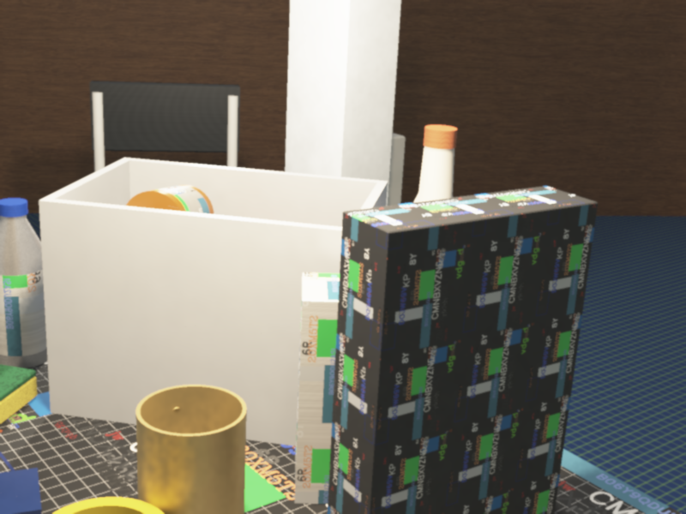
The Euclidean distance from the spot at pixel x=313, y=386 to the mug at x=192, y=458 measures 12.6 cm.
The bottle at x=21, y=289 has a depth from the camera of 99.3 cm.
From where the picture was taken, the mug at x=192, y=458 is about 68.2 cm away.
The spot at pixel x=131, y=259 appears at a camera distance of 86.2 cm.
The real-world distance between the spot at pixel x=486, y=415 and the bottle at x=21, y=289 is approximately 54.7 cm.
In camera coordinates, the spot at pixel x=338, y=320 has a depth of 66.1 cm.
Straight-line distance, the spot at pixel x=442, y=186 to the spot at pixel x=346, y=484: 31.3 cm.
